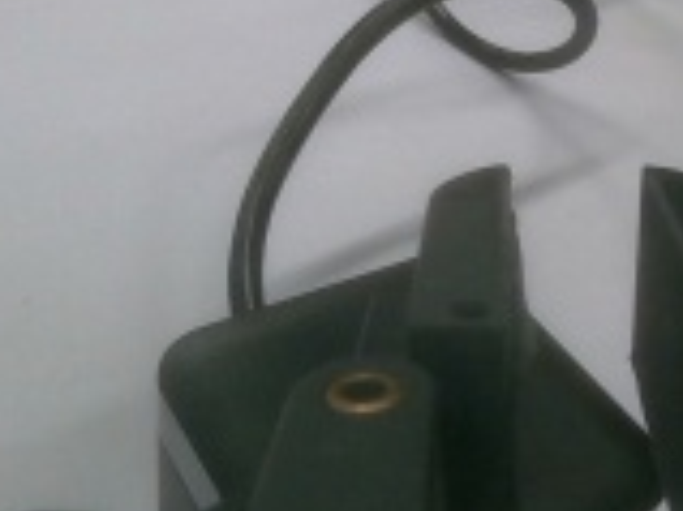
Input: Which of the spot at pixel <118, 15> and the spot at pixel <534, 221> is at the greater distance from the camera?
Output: The spot at pixel <118, 15>
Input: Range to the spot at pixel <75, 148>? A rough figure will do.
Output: About 28 cm
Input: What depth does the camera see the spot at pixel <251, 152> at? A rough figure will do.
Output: About 28 cm
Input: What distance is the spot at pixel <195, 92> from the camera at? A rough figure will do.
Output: About 30 cm
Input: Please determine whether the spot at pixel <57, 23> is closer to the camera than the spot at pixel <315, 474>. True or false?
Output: False
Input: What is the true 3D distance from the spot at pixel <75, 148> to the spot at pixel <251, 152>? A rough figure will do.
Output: About 5 cm
